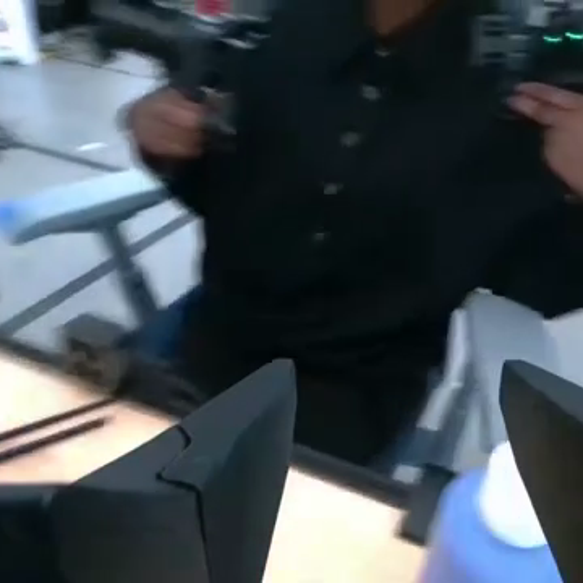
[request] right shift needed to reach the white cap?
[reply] Yep
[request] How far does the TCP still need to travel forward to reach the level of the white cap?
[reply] 4.0 cm
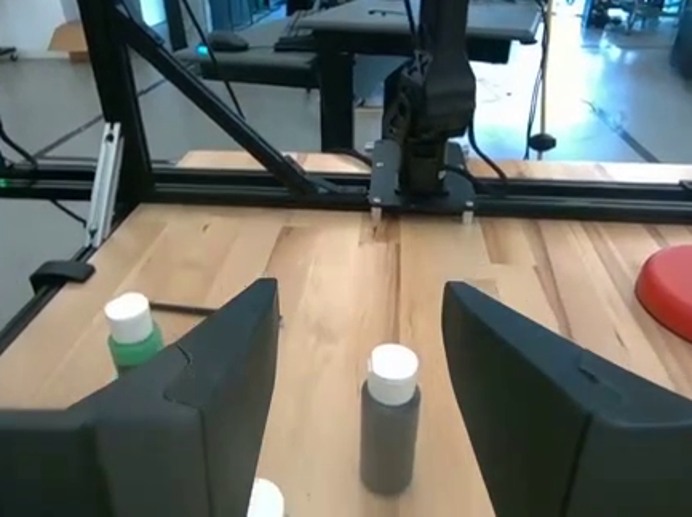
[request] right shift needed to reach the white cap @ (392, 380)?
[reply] Yep
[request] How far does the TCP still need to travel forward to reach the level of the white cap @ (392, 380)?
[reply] 13.2 cm
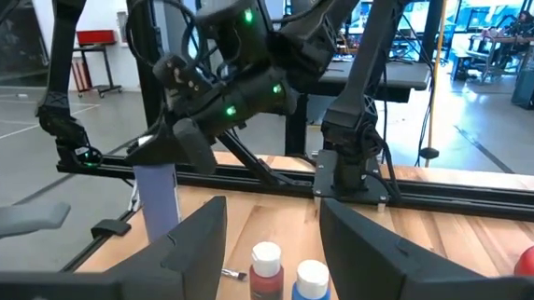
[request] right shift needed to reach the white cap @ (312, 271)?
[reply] Yep
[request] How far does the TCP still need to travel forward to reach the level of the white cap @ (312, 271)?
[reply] 11.5 cm
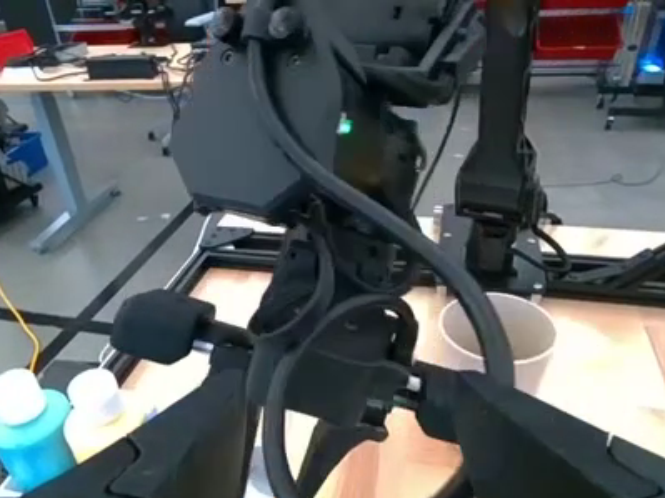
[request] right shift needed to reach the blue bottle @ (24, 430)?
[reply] Nope
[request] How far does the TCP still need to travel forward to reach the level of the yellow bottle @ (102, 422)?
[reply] 17.4 cm
